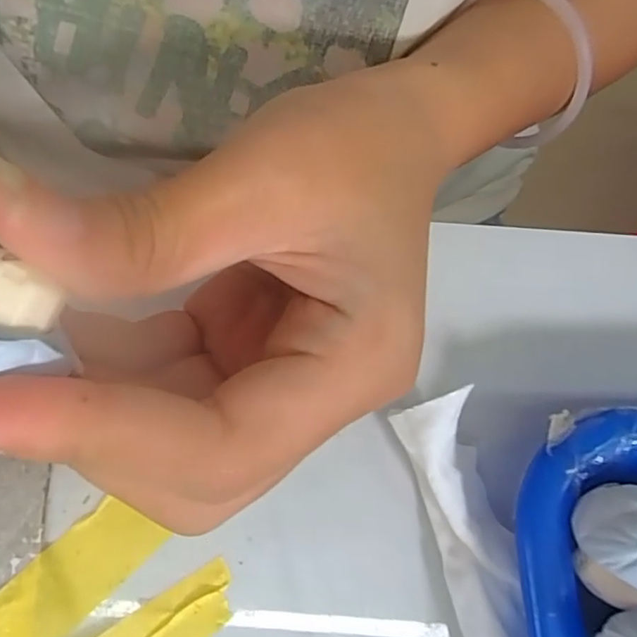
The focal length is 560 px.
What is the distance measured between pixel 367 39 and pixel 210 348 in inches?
5.01

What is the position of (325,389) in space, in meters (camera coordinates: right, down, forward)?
(0.001, 0.012, 0.098)

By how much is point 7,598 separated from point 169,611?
3.9cm

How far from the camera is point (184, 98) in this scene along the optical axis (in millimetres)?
230

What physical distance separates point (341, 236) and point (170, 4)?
0.508 feet

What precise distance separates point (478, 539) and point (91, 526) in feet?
0.32

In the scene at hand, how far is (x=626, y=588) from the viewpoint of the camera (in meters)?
0.11

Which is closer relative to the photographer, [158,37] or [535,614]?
[535,614]

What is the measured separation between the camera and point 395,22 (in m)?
0.18

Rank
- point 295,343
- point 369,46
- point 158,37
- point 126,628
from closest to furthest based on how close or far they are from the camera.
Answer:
1. point 295,343
2. point 126,628
3. point 369,46
4. point 158,37

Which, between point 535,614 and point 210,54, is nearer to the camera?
point 535,614

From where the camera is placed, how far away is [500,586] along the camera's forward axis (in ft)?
0.44

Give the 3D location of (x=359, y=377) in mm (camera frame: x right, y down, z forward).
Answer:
(7, 11, 100)

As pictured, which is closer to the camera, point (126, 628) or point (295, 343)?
point (295, 343)

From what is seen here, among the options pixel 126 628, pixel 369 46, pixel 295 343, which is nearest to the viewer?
pixel 295 343

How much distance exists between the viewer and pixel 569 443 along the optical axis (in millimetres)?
129

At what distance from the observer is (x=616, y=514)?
0.388ft

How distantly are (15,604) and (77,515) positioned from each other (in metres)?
0.02

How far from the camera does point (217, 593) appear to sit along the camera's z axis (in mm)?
142

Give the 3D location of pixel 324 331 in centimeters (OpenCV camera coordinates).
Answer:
(0.1, 0.2, 10.2)

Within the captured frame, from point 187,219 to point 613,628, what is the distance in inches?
4.46

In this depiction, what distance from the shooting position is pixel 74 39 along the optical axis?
0.718 ft

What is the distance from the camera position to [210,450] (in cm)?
8.5
